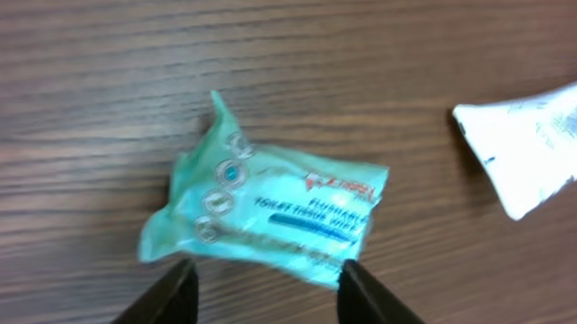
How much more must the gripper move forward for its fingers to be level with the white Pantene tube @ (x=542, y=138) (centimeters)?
14.9 centimeters
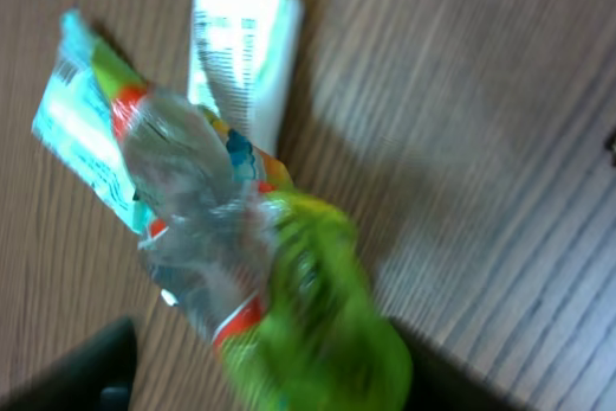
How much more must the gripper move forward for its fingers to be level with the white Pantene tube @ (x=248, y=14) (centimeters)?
11.7 centimeters
